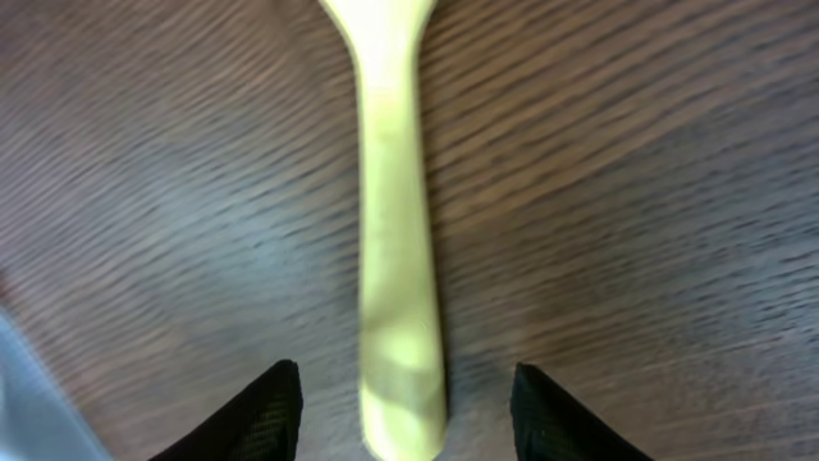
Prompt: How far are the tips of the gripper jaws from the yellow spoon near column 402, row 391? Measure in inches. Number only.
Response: 0.4

